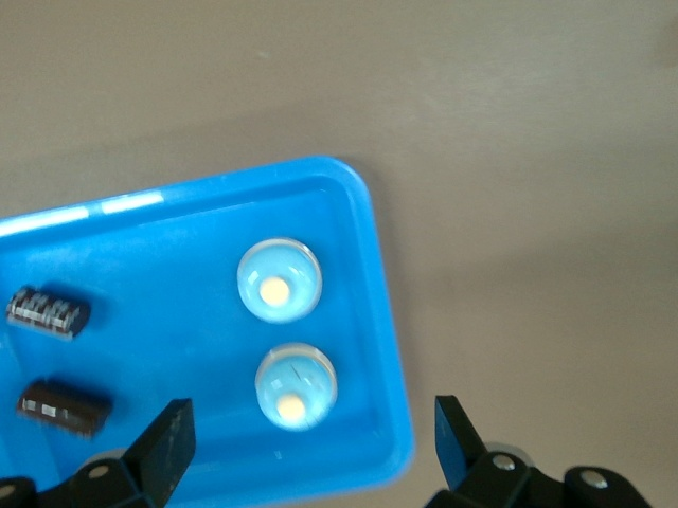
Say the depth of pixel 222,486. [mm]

343 millimeters

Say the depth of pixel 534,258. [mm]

332 millimeters

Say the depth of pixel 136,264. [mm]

327 millimeters

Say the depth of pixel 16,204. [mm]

321 millimeters

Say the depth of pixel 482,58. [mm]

306 millimeters

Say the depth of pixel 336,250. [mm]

326 millimeters

